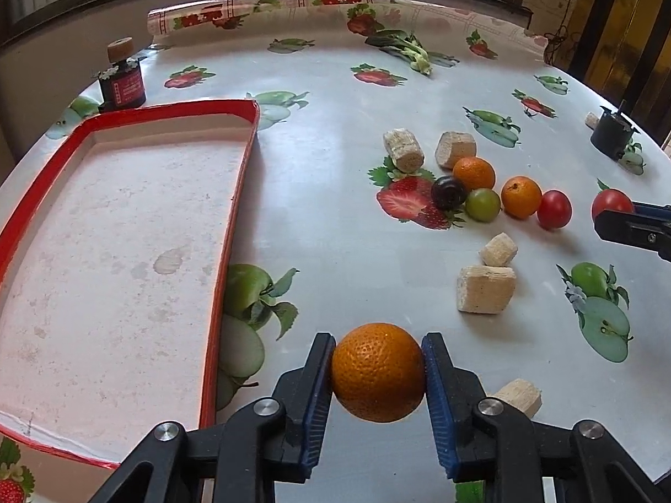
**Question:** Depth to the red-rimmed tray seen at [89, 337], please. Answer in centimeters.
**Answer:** 14.3 cm

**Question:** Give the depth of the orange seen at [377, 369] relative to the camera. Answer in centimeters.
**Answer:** 10.1 cm

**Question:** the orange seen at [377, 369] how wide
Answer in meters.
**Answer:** 0.031 m

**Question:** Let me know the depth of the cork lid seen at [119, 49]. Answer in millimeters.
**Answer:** 250 mm

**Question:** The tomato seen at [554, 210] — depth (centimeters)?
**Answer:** 25.5 cm

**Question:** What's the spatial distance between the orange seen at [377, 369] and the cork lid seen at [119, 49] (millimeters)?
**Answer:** 428 mm

